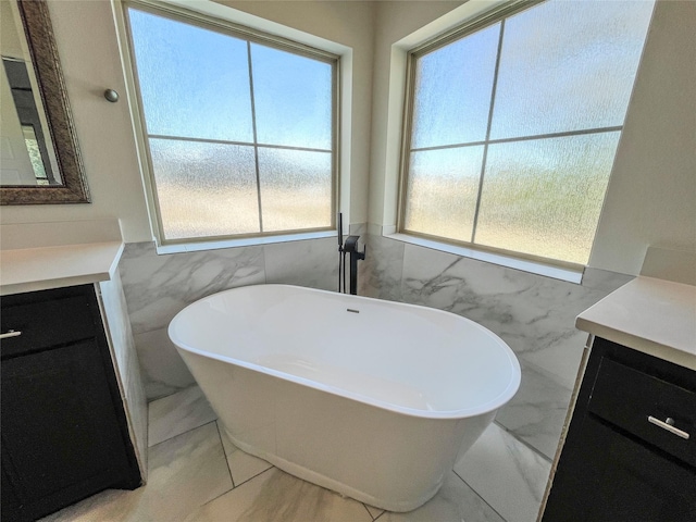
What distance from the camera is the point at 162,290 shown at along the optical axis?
1504mm

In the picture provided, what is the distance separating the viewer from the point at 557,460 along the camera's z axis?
30.6 inches

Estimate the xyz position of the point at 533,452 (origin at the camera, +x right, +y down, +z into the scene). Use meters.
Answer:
(0.88, 0.91, 1.32)

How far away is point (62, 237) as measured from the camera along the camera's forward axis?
1.21 metres

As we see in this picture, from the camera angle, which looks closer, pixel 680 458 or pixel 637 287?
pixel 680 458

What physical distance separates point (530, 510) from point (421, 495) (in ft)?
1.45

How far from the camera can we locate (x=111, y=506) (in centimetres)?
108

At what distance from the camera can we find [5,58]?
1028mm

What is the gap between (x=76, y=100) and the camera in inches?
45.4

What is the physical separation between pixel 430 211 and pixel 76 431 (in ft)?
6.43

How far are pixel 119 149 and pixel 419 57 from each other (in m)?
1.75

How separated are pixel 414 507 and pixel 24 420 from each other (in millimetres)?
1372

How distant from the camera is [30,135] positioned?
1100 mm

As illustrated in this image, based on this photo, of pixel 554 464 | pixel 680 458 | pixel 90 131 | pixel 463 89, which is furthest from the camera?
pixel 463 89

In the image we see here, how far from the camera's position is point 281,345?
1.70 metres

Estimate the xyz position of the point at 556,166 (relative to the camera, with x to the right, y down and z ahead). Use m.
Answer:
(0.95, -0.43, 1.27)

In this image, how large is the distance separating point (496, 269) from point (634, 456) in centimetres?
82

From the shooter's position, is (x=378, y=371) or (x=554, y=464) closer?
(x=554, y=464)

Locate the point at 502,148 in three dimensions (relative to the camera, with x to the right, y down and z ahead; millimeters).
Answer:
(799, -580, 1440)

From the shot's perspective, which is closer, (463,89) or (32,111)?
(32,111)

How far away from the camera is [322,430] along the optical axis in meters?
0.99

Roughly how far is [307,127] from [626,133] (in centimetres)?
162

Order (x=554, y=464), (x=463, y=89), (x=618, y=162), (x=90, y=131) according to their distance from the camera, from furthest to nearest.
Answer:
(x=463, y=89) > (x=90, y=131) > (x=618, y=162) > (x=554, y=464)
